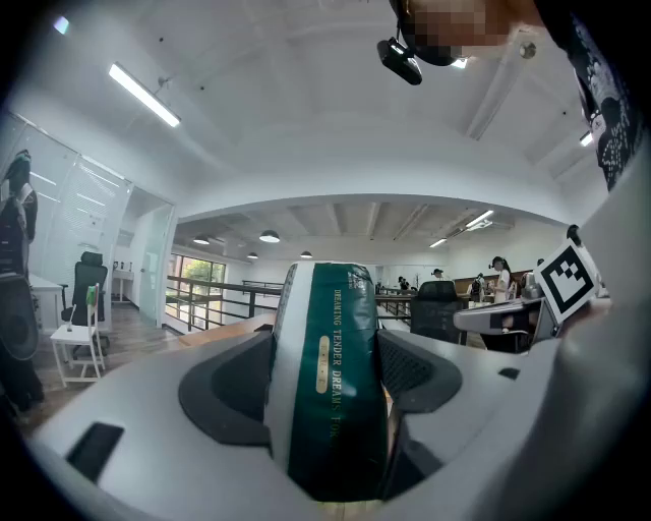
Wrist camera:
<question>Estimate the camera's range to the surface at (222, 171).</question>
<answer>229.2 centimetres</answer>
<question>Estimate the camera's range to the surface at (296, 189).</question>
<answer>186.5 centimetres</answer>
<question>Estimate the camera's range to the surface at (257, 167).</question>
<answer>210.6 centimetres</answer>
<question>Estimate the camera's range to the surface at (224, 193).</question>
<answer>213.6 centimetres</answer>
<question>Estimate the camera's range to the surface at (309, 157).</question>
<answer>195.1 centimetres</answer>
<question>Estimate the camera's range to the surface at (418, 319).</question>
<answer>121.9 centimetres</answer>
